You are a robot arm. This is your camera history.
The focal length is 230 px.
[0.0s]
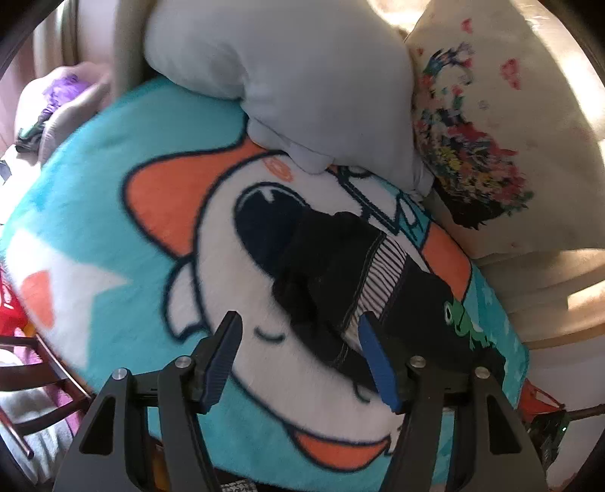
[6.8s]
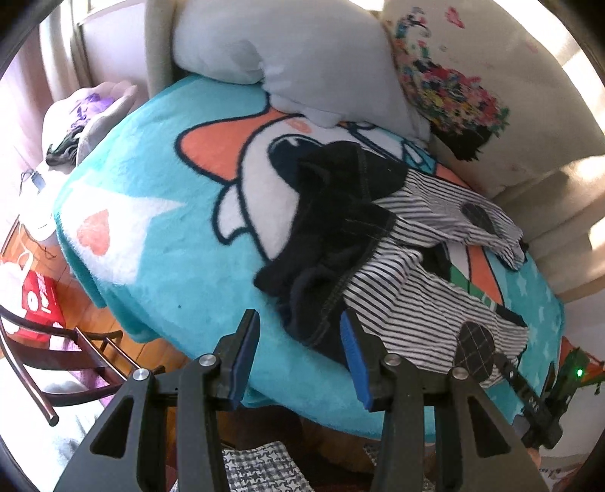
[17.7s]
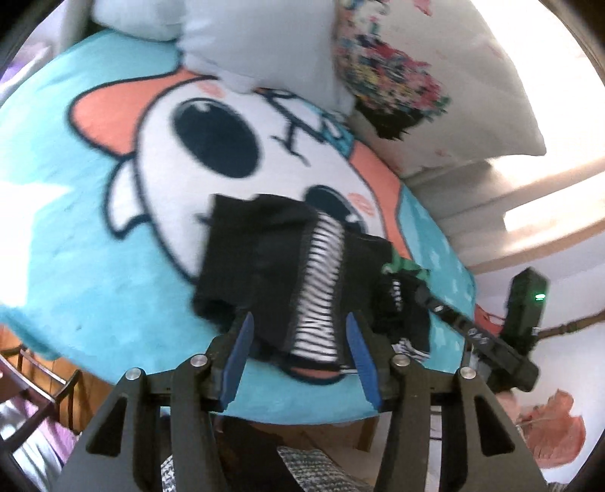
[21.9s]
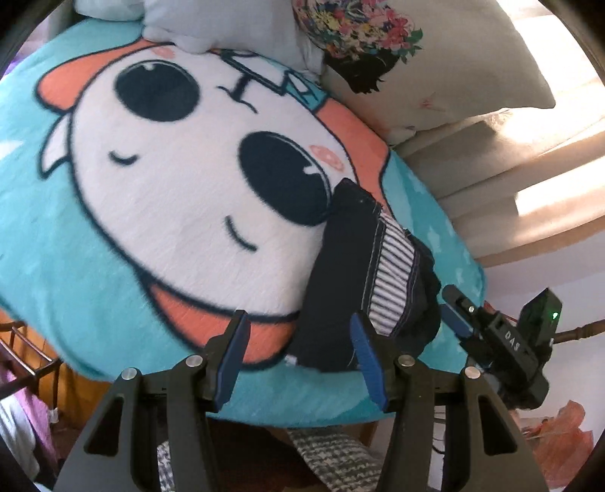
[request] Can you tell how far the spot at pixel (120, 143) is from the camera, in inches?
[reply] around 4.8 in
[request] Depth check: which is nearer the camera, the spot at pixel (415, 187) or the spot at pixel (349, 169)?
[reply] the spot at pixel (349, 169)
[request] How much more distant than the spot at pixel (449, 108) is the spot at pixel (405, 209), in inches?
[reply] around 4.3 in
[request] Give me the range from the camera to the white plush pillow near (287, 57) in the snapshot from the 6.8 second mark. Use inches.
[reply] around 8.3 in
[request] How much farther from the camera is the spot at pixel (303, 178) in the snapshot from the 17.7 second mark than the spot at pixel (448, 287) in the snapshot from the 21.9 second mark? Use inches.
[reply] 1.8 in
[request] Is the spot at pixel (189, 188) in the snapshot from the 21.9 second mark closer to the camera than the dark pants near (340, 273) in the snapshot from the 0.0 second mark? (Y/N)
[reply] Y
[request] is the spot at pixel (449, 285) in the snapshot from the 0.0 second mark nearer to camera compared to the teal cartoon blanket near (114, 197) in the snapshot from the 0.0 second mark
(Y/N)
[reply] N
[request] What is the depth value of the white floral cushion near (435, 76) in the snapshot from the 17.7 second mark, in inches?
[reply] around 6.9 in
